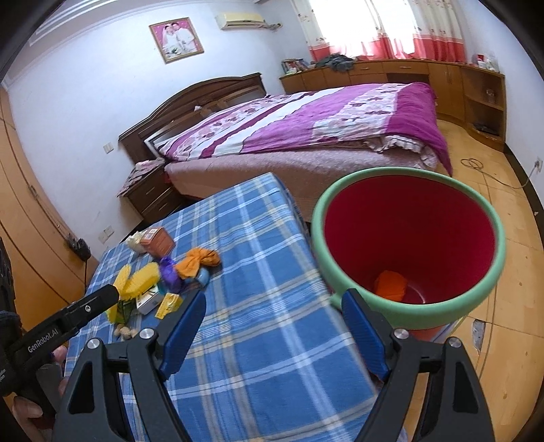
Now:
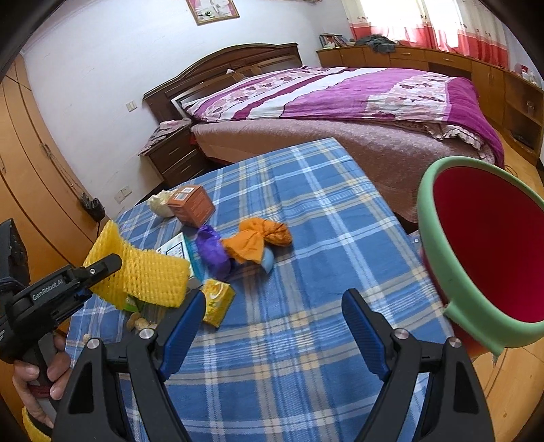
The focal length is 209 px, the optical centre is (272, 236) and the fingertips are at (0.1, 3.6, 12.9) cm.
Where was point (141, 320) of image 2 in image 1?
[125, 328]
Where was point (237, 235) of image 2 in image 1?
[182, 261]
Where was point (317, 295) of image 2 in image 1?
[235, 297]
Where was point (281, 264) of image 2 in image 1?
[214, 279]
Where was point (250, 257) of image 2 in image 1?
[188, 274]
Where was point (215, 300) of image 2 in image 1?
[170, 306]
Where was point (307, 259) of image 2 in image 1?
[231, 273]
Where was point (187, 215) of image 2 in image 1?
[153, 250]
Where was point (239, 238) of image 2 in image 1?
[183, 262]
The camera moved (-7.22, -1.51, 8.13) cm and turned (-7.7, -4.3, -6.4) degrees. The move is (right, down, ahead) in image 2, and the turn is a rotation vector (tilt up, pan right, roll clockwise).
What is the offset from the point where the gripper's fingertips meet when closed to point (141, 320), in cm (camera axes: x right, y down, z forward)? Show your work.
Same point in image 1: (125, 328)
Lens distortion: too large to triangulate
Estimated depth ≈ 19.4 cm
Right of the camera ≈ -15.2 cm
Down from the camera ≈ 9.8 cm
Offset = (right, down, depth) − fingertips = (-15.2, 9.8, 19.4) − (0.1, 3.6, 12.9) = (-15.3, 6.2, 6.5) cm
Between the fingers? no
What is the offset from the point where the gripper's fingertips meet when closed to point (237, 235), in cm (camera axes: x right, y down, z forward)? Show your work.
Same point in image 1: (182, 261)
Lens distortion: too large to triangulate
Estimated depth ≈ 20.1 cm
Right of the camera = (x − centre x) × depth / focal length = (237 − 272) × 20.1 / 209 = -3.4 cm
Down from the camera = (y − centre y) × depth / focal length = (235 − 236) × 20.1 / 209 = -0.1 cm
Offset = (right, down, depth) − fingertips = (-3.4, -0.1, 20.1) − (0.1, 3.6, 12.9) = (-3.5, -3.7, 7.2) cm
Between the fingers? no
